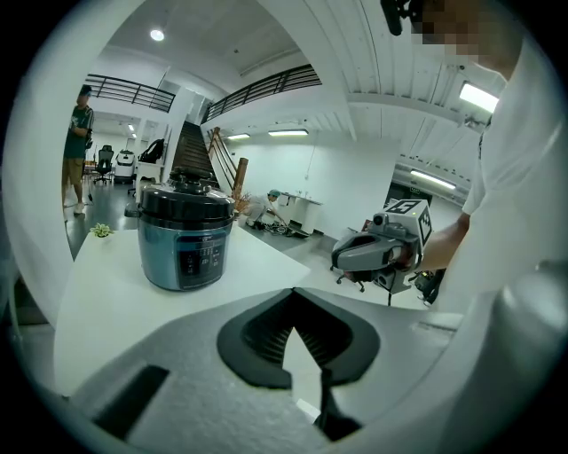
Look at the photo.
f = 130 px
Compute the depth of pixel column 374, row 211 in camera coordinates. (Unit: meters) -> That's 2.584 meters.
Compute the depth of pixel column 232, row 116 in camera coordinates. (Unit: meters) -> That's 3.248 meters.
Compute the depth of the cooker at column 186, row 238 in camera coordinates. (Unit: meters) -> That's 0.220 meters.
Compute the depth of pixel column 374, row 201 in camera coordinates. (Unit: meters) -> That's 2.571 meters.
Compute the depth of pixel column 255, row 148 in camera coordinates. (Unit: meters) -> That's 4.309 meters.
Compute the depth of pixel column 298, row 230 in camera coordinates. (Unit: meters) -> That's 2.974 meters.
